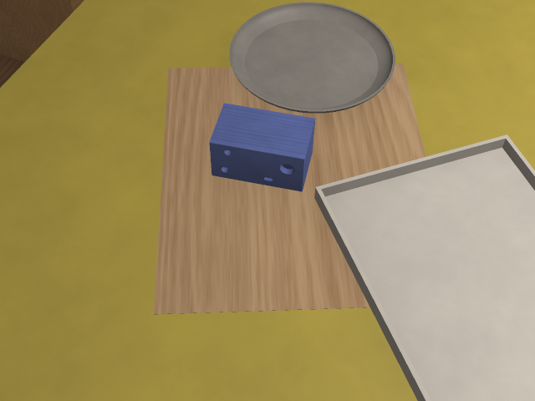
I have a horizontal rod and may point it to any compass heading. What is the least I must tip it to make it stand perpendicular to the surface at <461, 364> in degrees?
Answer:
90
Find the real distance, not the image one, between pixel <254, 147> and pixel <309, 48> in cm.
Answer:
20.5
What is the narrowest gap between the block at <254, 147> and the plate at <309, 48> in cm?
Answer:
3.9
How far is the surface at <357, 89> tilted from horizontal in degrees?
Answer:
0
